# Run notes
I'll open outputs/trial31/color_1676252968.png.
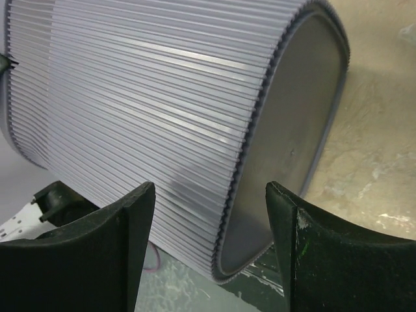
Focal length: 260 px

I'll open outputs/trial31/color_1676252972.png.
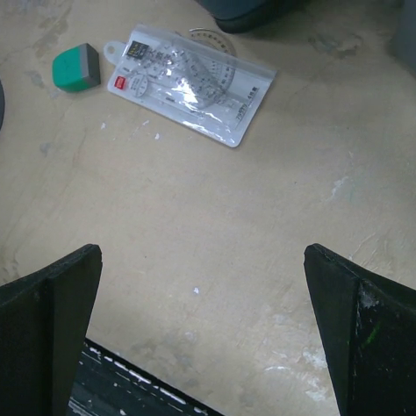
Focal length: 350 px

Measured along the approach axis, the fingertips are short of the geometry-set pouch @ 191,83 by 24.8 cm.
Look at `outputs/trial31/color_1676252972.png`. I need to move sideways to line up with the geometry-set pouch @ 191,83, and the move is 1.2 cm to the left.
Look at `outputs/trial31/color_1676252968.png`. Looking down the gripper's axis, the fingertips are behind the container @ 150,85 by 5.6 cm.
